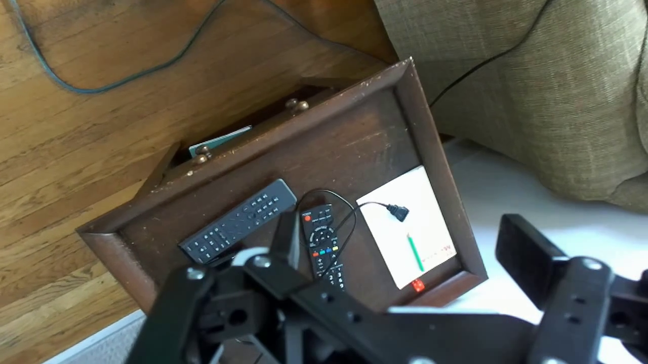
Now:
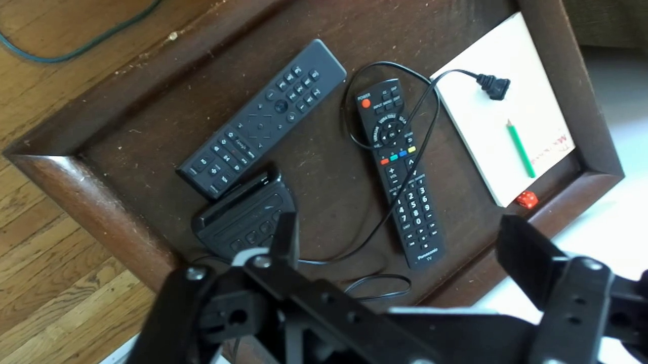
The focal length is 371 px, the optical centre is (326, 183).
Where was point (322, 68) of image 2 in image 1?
[281, 196]
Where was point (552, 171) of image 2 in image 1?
[439, 267]
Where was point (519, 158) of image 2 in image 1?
[414, 258]
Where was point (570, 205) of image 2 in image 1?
[447, 293]
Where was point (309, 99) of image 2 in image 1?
[270, 213]
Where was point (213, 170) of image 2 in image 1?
[202, 249]
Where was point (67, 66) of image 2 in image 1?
[96, 97]
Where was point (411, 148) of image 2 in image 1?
[334, 247]
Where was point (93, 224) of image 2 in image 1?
[121, 277]
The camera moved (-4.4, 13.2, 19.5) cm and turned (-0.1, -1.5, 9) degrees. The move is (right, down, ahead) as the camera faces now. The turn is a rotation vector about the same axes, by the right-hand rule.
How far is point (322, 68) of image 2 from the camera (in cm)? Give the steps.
In image 1: (281, 196)
Lens distortion: small
Without the rotation = (281, 196) rotated by (0.1, 1.5, -9) degrees = (293, 201)
Disparity in y = 201 - 68 = 133 px
Pixels from centre = 201 - 183 = 18 px
Depth = (focal length * move down - pixels from centre * move ahead) / disparity = (371 * 13.2 - 18 * 19.5) / 133 = (4897.2 - 351) / 133 = 4546.2 / 133 = 34.2 cm
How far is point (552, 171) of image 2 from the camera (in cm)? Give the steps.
In image 1: (439, 267)
Lens distortion: small
Without the rotation = (439, 267) rotated by (0.1, 1.5, -9) degrees = (461, 247)
Disparity in x = 461 - 552 = -91 px
Pixels from centre = 461 - 326 = 135 px
Depth = (focal length * move right - pixels from centre * move ahead) / disparity = (371 * (-4.4) - 135 * 19.5) / (-91) = (-1632.4 - 2632.5) / (-91) = -4264.9 / (-91) = 46.9 cm
